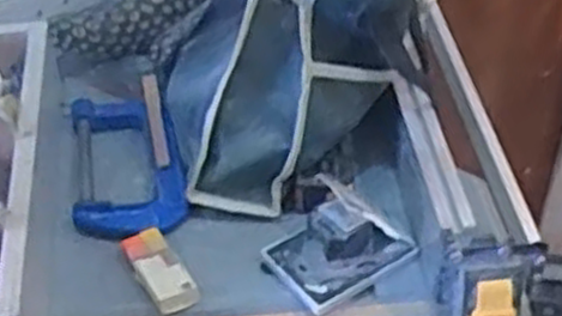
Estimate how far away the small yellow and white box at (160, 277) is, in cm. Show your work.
Opposite edges: (134, 235), (187, 310)
Physical size ≈ 8.2 cm
Apparent size = √((187 - 134)² + (310 - 235)²) = 92 px
Focal length ≈ 910 px
Depth = focal length · physical size / apparent size = 910 · 8.2 / 92 = 81.1 cm
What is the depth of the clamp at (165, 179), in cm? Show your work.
Opposite edges: (121, 100), (121, 241)
Physical size ≈ 14.2 cm
Apparent size = 241 - 100 = 141 px
Depth = focal length · physical size / apparent size = 910 · 14.2 / 141 = 91.6 cm
